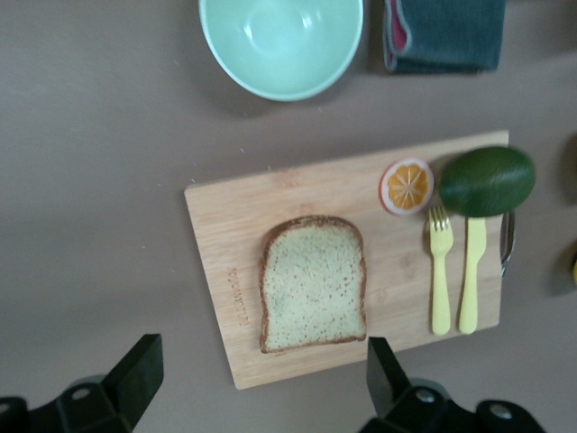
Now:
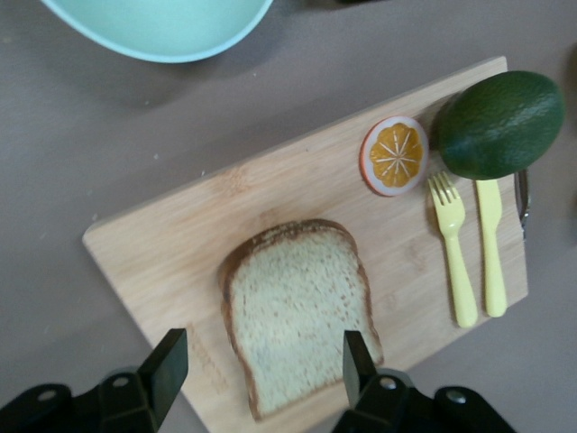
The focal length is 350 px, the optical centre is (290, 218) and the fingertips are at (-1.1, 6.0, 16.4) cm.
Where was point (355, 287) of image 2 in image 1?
[356, 273]
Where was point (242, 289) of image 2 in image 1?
[276, 252]
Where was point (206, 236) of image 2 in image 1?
[261, 211]
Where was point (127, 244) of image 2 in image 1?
[210, 203]
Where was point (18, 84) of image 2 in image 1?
[173, 87]
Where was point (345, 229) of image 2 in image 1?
[358, 230]
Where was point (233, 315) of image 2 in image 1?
[267, 268]
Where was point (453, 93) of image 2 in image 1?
[461, 150]
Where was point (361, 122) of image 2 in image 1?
[386, 157]
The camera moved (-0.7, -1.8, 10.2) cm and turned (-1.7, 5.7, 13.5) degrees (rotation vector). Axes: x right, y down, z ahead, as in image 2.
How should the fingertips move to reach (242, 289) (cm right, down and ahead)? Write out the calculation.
Match in image 1: (276, 252)
Lens distortion: small
Without the rotation = (276, 252) rotated by (1.7, -5.7, -13.5) degrees = (248, 248)
Parallax in y = 248 - 289 = -41 px
Pixels from centre = 248 - 218 = 30 px
Depth = (focal length * move down - pixels from centre * move ahead) / parallax = (350 * (-1.8) - 30 * 10.2) / (-41) = (-630 - 306) / (-41) = -936 / (-41) = 22.8 cm
Right of the camera = (x - centre x) * depth / focal length = (242 - 290) * 22.8 / 350 = -3.1 cm
Down from the camera = (y - centre y) * depth / focal length = (289 - 218) * 22.8 / 350 = 4.6 cm
Offset = (right, down, depth) - fingertips = (-3.1, 4.6, 22.8) - (-1.1, 6.0, 16.4) = (-2.0, -1.4, 6.4) cm
Would the fingertips close on that exact spot? no
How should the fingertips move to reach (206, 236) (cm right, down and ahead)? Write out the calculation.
Match in image 1: (261, 211)
Lens distortion: small
Without the rotation = (261, 211) rotated by (1.7, -5.7, -13.5) degrees = (224, 212)
Parallax in y = 212 - 236 = -24 px
Pixels from centre = 212 - 218 = -6 px
Depth = (focal length * move down - pixels from centre * move ahead) / parallax = (350 * (-1.8) - (-6) * 10.2) / (-24) = (-630 - (-61.2)) / (-24) = -568.8 / (-24) = 23.7 cm
Right of the camera = (x - centre x) * depth / focal length = (206 - 290) * 23.7 / 350 = -5.7 cm
Down from the camera = (y - centre y) * depth / focal length = (236 - 218) * 23.7 / 350 = 1.2 cm
Offset = (right, down, depth) - fingertips = (-5.7, 1.2, 23.7) - (-1.1, 6.0, 16.4) = (-4.6, -4.8, 7.3) cm
Would the fingertips close on that exact spot? no
